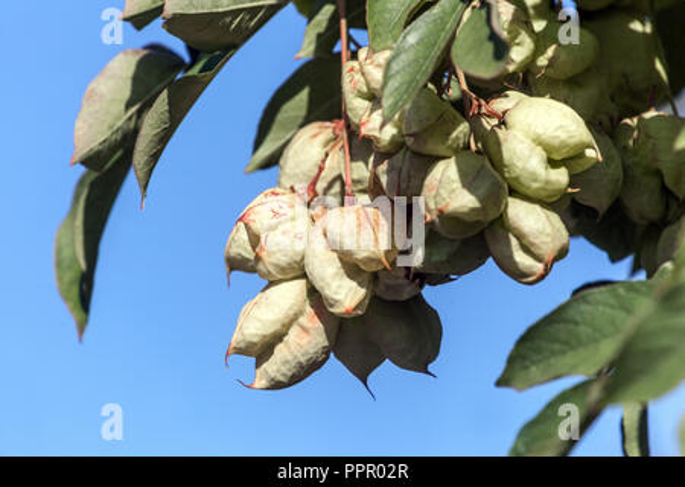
Query: Work out whether the green leaf located at (86, 235) or the papery seed pod located at (641, 64) is the more distant one. Return JSON.
Result: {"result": "green leaf"}
Query: Work out whether the point at (649, 326) or the green seed pod located at (638, 177) is the more distant one. Return JSON.
Result: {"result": "green seed pod located at (638, 177)"}
Query: Work out whether the point at (346, 244) or the point at (95, 152) is the more distant one. Return JSON.
Result: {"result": "point at (95, 152)"}
Query: Checking: how far is the green leaf located at (86, 235) from the green seed pod located at (638, 177) (inches)? Return JSON.
Result: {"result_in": 8.3}
Query: what is distance of the pink-tinged seed pod located at (337, 276) to the camera
Measure in inches. Return JSON.
Result: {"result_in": 16.8}
